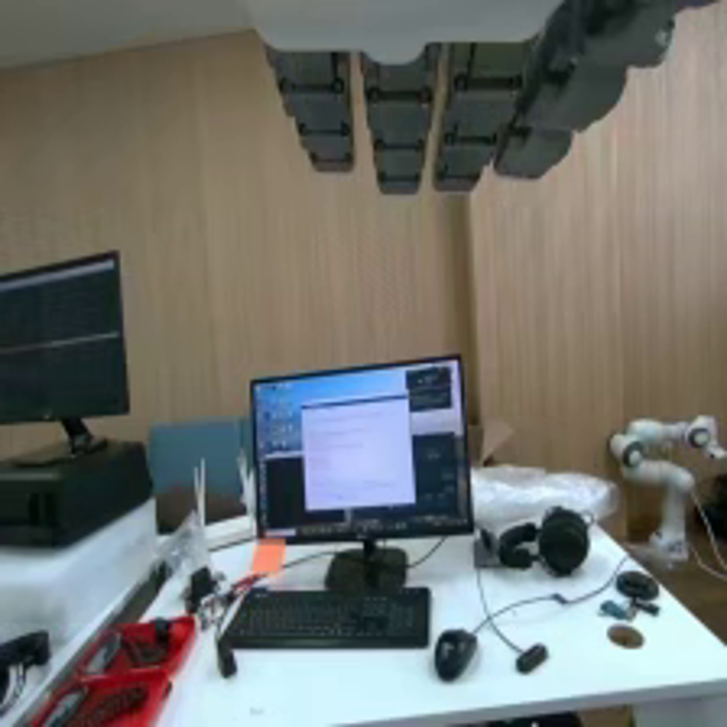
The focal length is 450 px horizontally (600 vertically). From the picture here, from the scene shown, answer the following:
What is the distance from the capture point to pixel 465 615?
92.9cm

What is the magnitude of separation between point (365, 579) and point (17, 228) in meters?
2.87

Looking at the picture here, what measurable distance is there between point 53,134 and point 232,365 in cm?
151.0

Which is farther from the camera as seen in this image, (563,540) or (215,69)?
(215,69)

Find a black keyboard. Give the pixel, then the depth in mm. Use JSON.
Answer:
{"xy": [329, 618], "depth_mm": 950}

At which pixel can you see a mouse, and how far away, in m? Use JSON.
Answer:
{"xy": [455, 653], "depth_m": 0.789}

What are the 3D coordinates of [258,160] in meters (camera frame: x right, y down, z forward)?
(-0.659, -0.908, 2.654)

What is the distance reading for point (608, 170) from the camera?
250.0cm

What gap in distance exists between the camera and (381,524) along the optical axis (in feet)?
3.54

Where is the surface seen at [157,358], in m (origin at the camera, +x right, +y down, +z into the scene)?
(-1.296, -0.015, 2.726)

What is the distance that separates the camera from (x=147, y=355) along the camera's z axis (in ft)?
8.95

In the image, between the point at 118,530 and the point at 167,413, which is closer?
the point at 118,530

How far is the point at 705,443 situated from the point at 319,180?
2.44 meters

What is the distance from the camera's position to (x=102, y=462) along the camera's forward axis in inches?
45.82

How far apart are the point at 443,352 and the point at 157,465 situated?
1.75m

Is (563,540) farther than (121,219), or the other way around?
(121,219)

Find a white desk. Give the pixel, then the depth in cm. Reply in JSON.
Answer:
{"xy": [348, 663], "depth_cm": 84.1}

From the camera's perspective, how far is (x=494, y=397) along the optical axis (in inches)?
99.88

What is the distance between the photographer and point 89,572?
1073mm

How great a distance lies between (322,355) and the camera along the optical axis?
2.71 meters

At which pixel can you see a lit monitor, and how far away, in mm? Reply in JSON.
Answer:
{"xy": [361, 452], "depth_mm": 1097}
